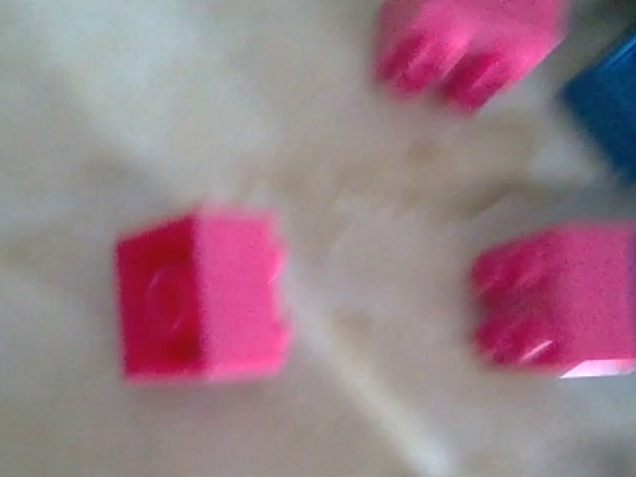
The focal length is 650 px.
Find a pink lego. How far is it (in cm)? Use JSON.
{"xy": [471, 18], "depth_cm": 13.8}
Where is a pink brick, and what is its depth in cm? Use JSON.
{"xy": [560, 292], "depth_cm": 13.8}
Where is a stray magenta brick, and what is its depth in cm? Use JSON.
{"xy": [197, 274], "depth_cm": 12.0}
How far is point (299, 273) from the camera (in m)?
0.16
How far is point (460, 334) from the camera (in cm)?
16.7
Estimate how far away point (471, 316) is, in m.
0.17
